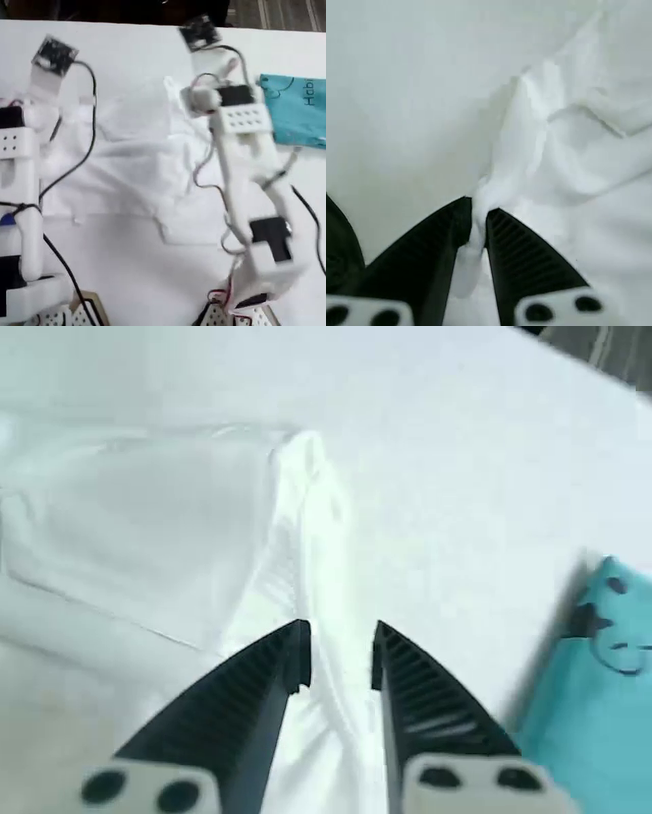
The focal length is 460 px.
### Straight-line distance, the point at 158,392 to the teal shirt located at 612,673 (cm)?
27.0 cm

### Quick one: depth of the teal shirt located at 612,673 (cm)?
22.7 cm

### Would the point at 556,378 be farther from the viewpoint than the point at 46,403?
yes

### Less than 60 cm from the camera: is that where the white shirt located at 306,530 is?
yes

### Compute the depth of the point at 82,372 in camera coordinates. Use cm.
24.1 cm

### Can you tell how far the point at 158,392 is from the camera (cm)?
24.4 cm

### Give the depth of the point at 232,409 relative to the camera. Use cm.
24.7 cm

